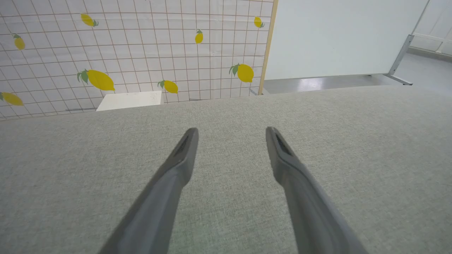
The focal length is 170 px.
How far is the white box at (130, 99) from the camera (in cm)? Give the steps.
True span: about 23.2 cm
Opposite edges: (100, 103), (161, 96)
Span in pixels = sqrt((161 - 100)^2 + (103 - 96)^2) = 61 px
Depth = focal length * true span / span in pixels = 170 * 23.2 / 61 = 64.7 cm
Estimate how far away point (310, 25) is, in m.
0.92
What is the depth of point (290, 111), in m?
0.26
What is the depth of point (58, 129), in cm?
21.2
